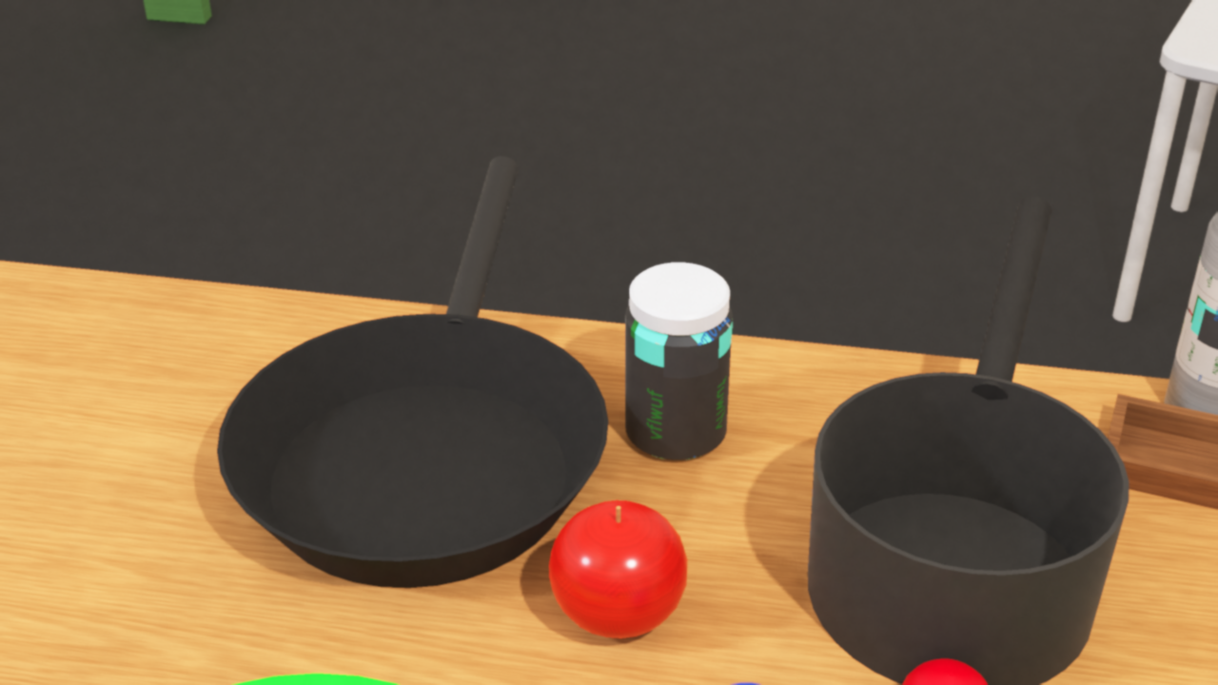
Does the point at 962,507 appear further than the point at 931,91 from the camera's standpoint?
No

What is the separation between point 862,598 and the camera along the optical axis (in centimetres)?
86.6

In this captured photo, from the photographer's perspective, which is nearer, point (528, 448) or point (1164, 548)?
point (1164, 548)

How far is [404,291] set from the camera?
8.626 ft

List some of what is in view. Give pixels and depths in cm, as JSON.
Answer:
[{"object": "pot", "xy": [967, 508], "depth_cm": 99.1}, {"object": "pan", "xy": [418, 435], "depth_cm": 105.0}]

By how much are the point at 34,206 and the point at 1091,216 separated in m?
1.86

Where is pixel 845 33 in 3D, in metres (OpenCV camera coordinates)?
(0.500, -0.653, 3.400)

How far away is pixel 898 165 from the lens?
9.691 feet

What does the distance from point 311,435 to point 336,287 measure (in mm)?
1615

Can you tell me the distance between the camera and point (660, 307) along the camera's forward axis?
38.27 inches

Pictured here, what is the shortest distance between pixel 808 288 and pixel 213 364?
163.0cm

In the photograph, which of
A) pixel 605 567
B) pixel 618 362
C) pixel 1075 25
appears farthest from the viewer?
pixel 1075 25

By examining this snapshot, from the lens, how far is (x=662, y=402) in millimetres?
1001

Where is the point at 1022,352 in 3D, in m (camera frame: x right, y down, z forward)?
(0.640, 0.015, 2.487)

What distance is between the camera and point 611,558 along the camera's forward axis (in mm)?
868

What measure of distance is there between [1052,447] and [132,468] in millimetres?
573

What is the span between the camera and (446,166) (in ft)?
9.71

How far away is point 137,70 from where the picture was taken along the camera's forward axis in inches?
128.96
